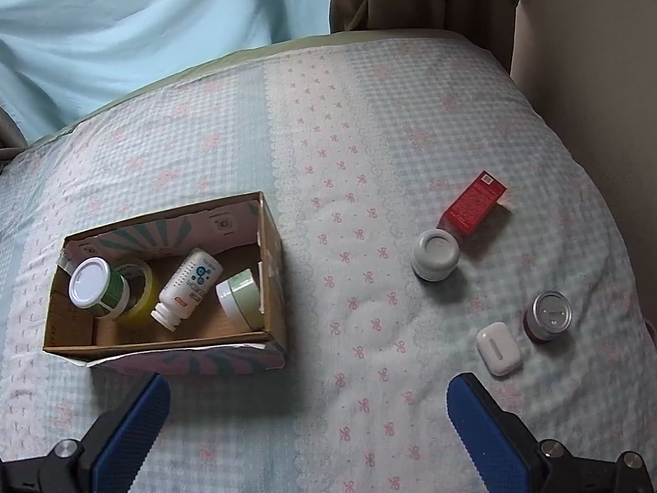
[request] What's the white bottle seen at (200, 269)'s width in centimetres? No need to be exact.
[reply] Around 5 centimeters across.
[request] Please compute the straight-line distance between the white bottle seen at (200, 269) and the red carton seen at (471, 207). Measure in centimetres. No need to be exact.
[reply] Close to 34 centimeters.
